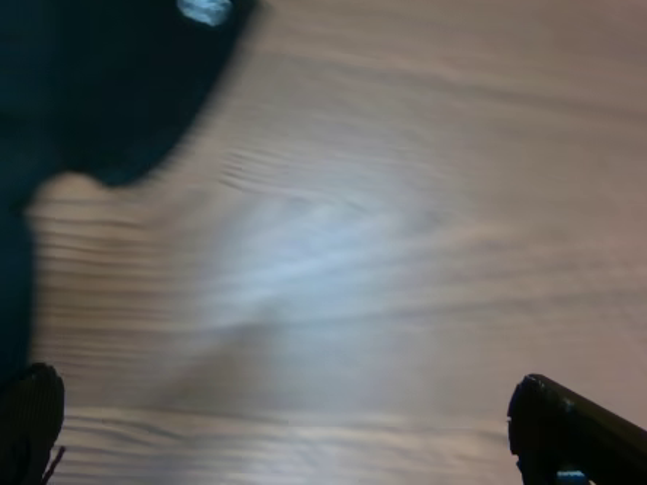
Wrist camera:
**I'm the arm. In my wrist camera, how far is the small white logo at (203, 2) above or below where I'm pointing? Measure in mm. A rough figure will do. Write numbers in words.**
Sixty-seven millimetres up.

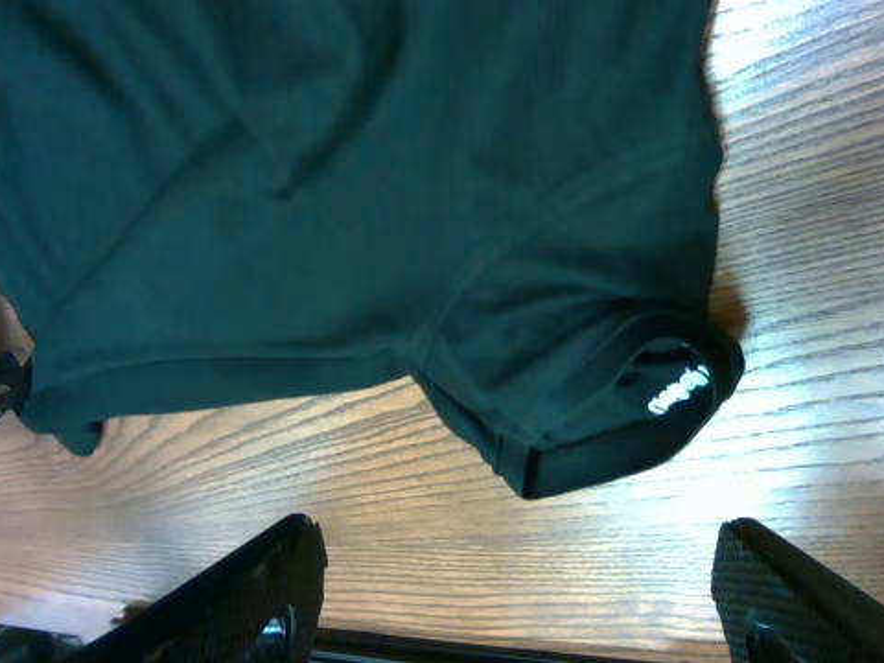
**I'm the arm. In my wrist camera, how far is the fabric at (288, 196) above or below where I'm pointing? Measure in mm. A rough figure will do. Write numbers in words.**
Eleven millimetres up.

